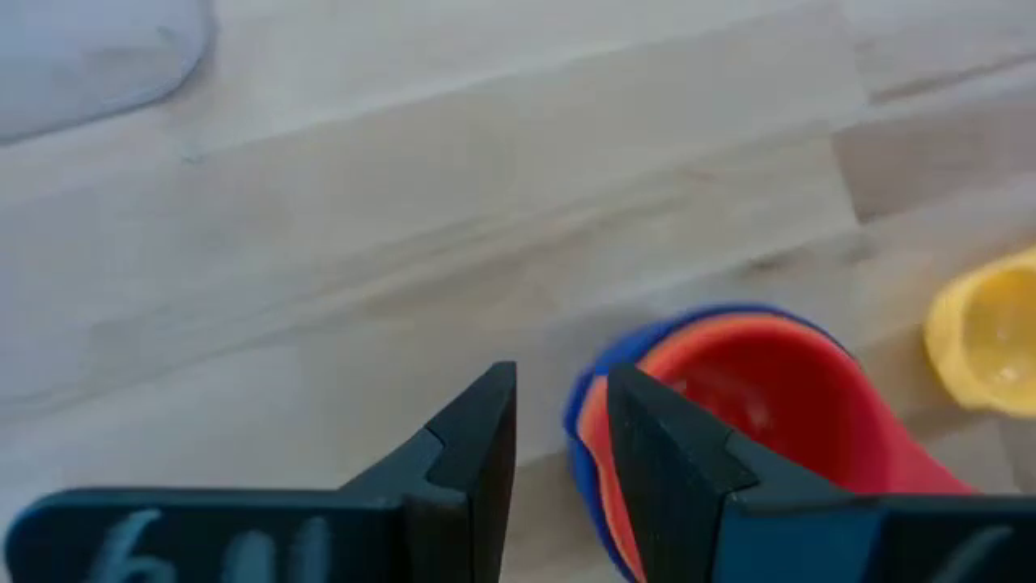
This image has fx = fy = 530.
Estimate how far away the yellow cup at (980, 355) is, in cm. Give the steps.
Actual span ≈ 4.9 cm
Edge pixels: (980, 268), (980, 407)
Span in the image = 407 - 268 = 139 px
Depth = focal length × actual span / span in the image = 530 × 4.9 / 139 = 18.7 cm
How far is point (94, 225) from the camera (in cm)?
17.3
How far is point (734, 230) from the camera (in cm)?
19.8
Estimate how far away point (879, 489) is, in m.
0.139
